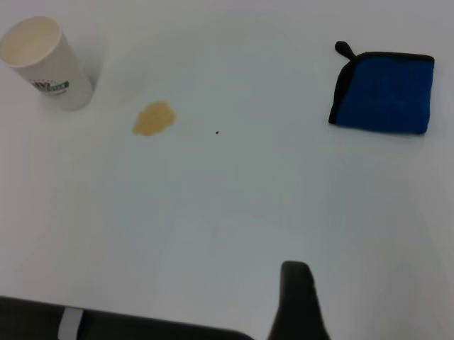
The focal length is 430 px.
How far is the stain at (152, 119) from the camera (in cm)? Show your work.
Actual span ~ 6.2 cm
Edge pixels: (134, 134), (169, 107)
Apparent span = sqrt((169 - 134)**2 + (134 - 107)**2) = 44 px
Depth = focal length * actual span / apparent span = 430 * 6.2 / 44 = 60.6 cm
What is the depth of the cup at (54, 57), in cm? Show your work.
Actual span ~ 7.1 cm
Edge pixels: (32, 85), (67, 42)
Apparent span = sqrt((67 - 32)**2 + (85 - 42)**2) = 55 px
Depth = focal length * actual span / apparent span = 430 * 7.1 / 55 = 55.5 cm
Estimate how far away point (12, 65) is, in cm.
51.8
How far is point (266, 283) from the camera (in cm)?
47.2
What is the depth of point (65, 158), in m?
0.596
